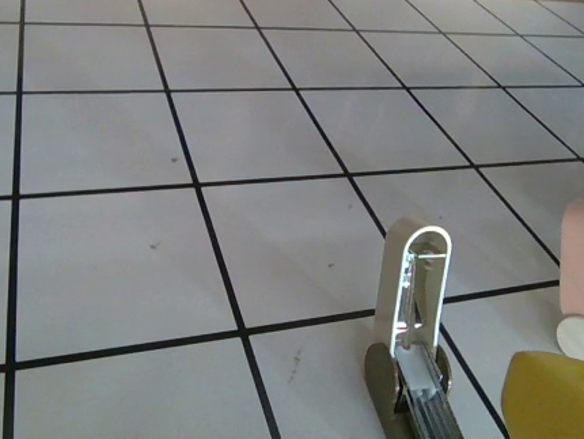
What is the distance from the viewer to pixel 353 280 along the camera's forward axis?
28.8cm

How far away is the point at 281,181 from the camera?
331mm

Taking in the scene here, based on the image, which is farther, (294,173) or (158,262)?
(294,173)

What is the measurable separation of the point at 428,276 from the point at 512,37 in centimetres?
45.0

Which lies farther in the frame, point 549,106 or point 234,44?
point 549,106

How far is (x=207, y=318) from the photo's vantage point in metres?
0.25

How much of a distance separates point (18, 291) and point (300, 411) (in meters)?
0.14

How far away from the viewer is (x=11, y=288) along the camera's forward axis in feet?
0.77

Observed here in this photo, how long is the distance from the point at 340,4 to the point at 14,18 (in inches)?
12.55

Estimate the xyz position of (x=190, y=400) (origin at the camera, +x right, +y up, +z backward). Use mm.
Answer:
(-42, -74, -221)

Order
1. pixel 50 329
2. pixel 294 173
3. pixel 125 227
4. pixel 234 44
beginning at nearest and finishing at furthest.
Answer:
pixel 50 329 → pixel 125 227 → pixel 294 173 → pixel 234 44

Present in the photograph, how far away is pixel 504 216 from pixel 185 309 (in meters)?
0.22

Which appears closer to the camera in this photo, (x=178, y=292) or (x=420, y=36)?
(x=178, y=292)

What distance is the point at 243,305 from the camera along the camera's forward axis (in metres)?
0.26

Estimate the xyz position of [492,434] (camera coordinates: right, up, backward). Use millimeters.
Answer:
(85, -91, -245)

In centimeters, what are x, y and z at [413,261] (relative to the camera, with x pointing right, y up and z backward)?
(4.9, -1.7, -22.6)

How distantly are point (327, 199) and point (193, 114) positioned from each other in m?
0.11

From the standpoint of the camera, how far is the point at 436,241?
0.736ft

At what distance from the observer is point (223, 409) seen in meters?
0.22

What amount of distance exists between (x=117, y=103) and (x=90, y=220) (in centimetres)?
11.0

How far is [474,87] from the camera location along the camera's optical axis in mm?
478

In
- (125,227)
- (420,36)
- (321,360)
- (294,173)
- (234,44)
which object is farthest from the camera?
(420,36)

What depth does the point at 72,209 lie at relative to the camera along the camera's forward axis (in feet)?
0.91
